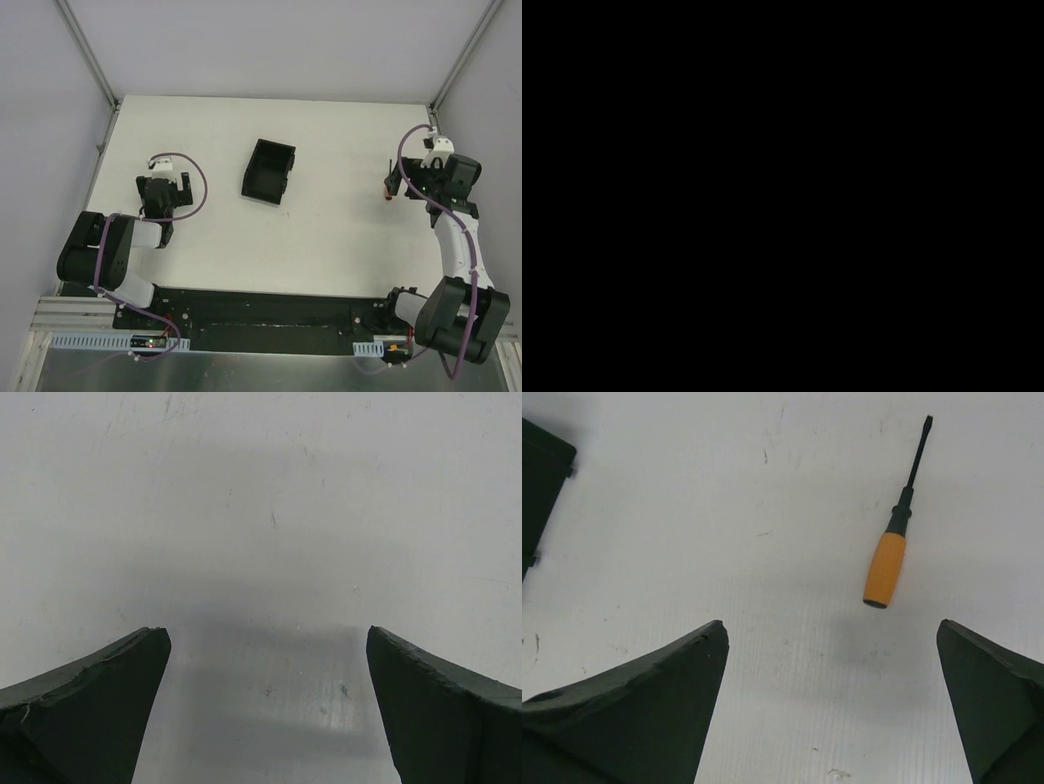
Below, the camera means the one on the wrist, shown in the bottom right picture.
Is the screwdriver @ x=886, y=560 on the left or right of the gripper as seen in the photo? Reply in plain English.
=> Confirmed: right.
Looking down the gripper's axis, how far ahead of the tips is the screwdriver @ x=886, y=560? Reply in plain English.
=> 3.8 in forward.
